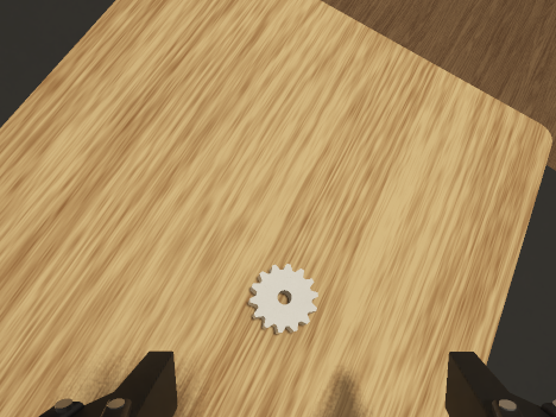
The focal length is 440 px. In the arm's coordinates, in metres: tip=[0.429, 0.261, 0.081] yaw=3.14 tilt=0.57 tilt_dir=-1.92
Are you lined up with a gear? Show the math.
Gear: pixel (291, 290)
Where the gripper would land: (273, 375)
Error right in the image: about 0.008 m
Error up in the image: about 0.048 m
Image right, in the arm's axes = (cos(yaw), sin(yaw)) = (cos(3.14), sin(3.14)) = (-1.000, 0.002)
Image up, in the arm's axes = (-sin(yaw), cos(yaw)) = (-0.002, -1.000)
Move = error right * image right + error up * image up = 0.008 * (-1.000, 0.002) + 0.048 * (-0.002, -1.000) = (-0.008, -0.048) m
New position = tip + move = (0.429, 0.261) + (-0.008, -0.048) = (0.421, 0.213) m
Length of the move = sqrt((-0.008)^2 + (-0.048)^2) = 0.049 m
Lined up (within 0.02 m)? 0.049 >= 0.02, so no
